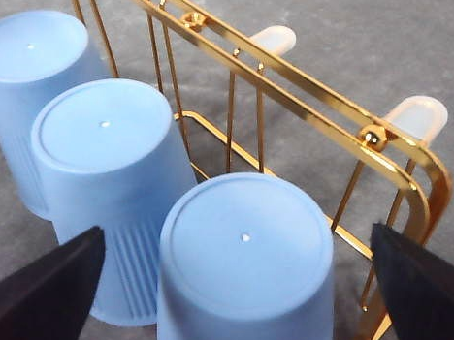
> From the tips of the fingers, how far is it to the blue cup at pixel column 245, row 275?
roughly 1.7 cm
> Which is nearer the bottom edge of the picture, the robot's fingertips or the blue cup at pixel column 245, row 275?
the blue cup at pixel column 245, row 275
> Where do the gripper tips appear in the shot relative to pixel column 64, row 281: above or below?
above
